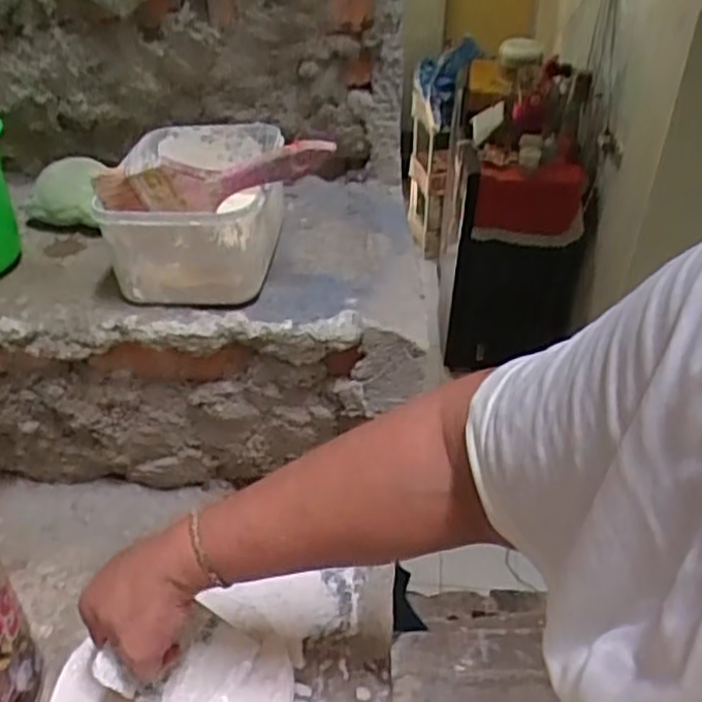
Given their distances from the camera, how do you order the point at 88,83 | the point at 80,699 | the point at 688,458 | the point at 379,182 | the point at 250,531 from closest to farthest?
the point at 688,458 < the point at 250,531 < the point at 80,699 < the point at 88,83 < the point at 379,182

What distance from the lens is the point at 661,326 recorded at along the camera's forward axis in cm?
26.3

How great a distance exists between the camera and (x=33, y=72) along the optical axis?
68.1cm

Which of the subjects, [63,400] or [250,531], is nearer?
[250,531]

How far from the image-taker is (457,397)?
0.414 metres

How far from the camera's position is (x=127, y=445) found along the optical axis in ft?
2.183

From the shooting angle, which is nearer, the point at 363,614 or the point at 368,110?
the point at 363,614

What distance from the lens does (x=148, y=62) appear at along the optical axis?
2.211 feet

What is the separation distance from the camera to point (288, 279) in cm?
64.0

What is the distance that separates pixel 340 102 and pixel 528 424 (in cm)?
47.8

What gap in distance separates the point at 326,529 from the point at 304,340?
19.6 centimetres

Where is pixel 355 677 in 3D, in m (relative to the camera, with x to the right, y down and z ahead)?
(0.004, 0.250, 0.570)

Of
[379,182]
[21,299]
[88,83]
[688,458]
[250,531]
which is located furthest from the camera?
[379,182]

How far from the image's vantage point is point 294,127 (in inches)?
28.83

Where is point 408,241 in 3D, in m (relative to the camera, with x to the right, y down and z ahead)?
(0.055, -0.106, 0.719)

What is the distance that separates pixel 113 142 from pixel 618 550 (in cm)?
64.2

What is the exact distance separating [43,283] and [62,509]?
8.28 inches

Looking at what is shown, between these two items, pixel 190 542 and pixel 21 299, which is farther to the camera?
pixel 21 299

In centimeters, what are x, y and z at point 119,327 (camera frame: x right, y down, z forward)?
(-18.1, -1.8, 58.3)

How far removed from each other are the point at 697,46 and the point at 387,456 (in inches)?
80.68

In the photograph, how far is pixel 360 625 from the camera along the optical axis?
606 millimetres

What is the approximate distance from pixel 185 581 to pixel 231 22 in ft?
1.550

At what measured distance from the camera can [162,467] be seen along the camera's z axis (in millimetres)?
674
